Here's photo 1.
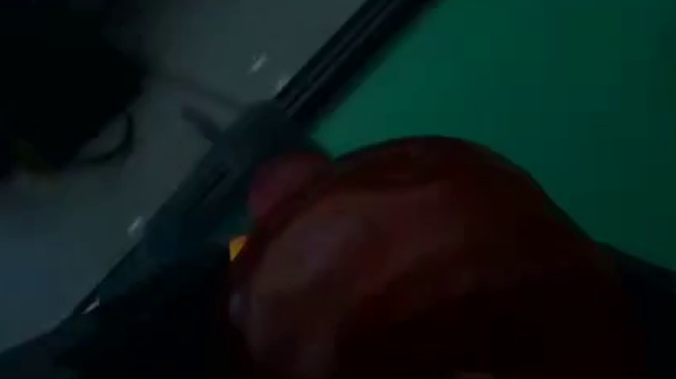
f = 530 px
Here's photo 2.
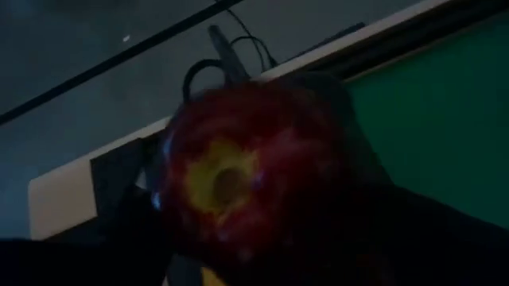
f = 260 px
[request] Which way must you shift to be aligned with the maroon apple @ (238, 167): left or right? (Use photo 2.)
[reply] left
